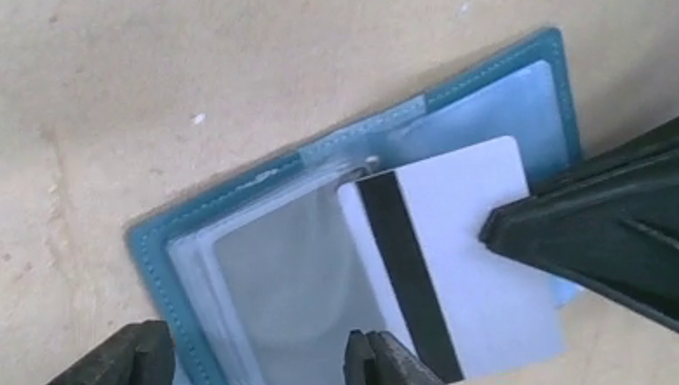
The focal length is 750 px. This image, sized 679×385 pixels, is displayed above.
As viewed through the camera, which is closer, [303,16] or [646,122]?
[303,16]

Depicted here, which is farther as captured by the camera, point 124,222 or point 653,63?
point 653,63

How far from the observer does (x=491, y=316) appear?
245 millimetres

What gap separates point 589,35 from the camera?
26.8 cm

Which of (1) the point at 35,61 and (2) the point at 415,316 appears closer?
(1) the point at 35,61

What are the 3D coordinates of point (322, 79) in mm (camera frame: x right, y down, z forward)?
(-5, -34, 227)

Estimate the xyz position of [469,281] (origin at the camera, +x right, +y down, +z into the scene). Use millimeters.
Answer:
(40, 28, 239)

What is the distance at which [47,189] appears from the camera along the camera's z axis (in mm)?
200

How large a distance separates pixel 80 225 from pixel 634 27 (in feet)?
0.666

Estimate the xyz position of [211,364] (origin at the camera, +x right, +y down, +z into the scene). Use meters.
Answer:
(-0.041, 0.054, 0.233)

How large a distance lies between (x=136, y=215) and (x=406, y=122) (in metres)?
0.089

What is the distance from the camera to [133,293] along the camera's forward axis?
21.9 centimetres

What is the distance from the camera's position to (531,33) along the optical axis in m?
0.257

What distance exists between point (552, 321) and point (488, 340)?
0.071ft

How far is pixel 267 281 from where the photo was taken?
23.3 cm

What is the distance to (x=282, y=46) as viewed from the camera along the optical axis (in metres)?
0.219

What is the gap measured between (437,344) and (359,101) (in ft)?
0.273

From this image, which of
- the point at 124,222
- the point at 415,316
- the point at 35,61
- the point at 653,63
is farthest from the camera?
the point at 653,63

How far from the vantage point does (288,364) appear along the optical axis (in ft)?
0.790

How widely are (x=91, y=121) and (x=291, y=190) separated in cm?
6.2

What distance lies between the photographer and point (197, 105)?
21.2cm

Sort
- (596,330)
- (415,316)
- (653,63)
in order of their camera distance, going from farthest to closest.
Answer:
(596,330) → (653,63) → (415,316)

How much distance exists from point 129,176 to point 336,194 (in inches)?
2.45
